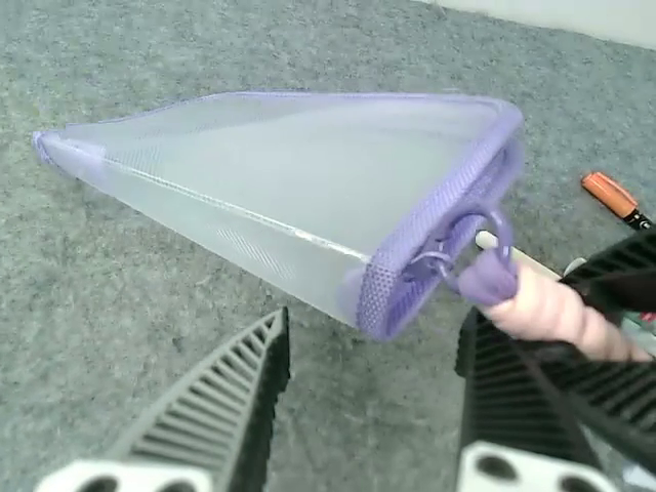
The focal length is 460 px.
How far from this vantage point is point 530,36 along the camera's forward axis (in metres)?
0.449

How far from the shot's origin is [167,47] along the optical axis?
0.342m

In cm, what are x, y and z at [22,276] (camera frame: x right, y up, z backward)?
(-16.0, -1.6, -24.5)

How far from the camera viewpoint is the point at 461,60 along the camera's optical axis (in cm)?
40.9

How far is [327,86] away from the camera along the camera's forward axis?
0.358 m

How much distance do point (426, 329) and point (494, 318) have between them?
0.165m

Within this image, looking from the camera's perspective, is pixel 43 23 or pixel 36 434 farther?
pixel 43 23

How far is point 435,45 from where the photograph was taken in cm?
41.1

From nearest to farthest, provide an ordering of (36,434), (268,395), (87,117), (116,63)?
(268,395) → (36,434) → (87,117) → (116,63)

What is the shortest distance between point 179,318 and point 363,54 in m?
0.262

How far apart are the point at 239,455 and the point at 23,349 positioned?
0.200 meters

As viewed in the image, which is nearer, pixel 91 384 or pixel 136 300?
pixel 91 384

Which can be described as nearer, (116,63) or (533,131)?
(116,63)

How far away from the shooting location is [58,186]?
273 mm

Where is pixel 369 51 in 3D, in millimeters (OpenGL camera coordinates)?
(36, 163, -388)

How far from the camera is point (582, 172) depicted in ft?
1.235

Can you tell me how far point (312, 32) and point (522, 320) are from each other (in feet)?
1.104

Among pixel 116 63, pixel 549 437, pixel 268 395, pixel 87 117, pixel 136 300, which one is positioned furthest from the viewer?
pixel 116 63

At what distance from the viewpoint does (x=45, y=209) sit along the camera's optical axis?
0.265 m

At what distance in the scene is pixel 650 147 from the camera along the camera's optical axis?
0.413 m

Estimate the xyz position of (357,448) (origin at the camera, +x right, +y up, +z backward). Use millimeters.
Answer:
(16, -105, -242)

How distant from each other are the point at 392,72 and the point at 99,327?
0.949ft

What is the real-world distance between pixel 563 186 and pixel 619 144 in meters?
0.091
